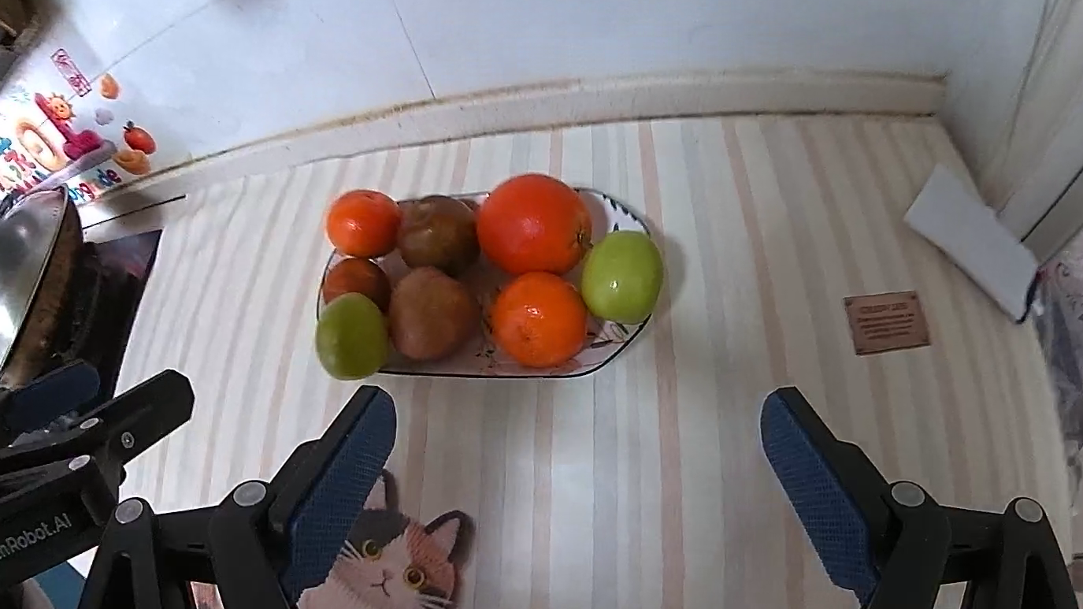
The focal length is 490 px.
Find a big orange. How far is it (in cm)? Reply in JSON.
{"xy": [533, 224], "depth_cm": 32.2}
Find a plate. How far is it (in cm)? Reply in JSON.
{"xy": [476, 360], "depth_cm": 34.1}
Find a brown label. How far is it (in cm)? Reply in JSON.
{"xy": [884, 321], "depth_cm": 32.9}
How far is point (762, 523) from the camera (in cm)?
27.0
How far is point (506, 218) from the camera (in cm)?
32.6
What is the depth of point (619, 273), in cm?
30.1
